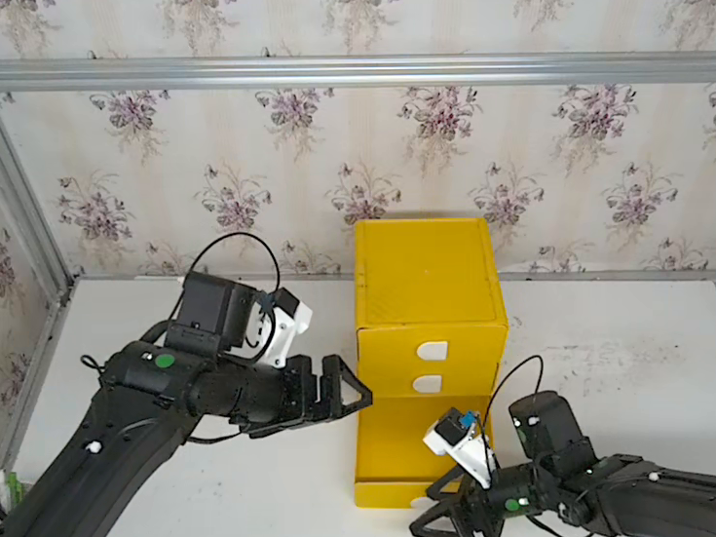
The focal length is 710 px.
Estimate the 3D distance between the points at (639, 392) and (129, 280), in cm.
87.1
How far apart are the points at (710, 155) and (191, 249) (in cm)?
85.5
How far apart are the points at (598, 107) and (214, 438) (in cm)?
74.6
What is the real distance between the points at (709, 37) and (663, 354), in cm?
46.3
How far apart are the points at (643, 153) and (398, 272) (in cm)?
47.0
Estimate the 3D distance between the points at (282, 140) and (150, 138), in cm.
19.6
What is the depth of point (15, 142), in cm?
105.4
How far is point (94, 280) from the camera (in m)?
1.24
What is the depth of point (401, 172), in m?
1.11
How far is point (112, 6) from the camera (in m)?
0.92
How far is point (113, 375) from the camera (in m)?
0.56
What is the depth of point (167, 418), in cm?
53.8
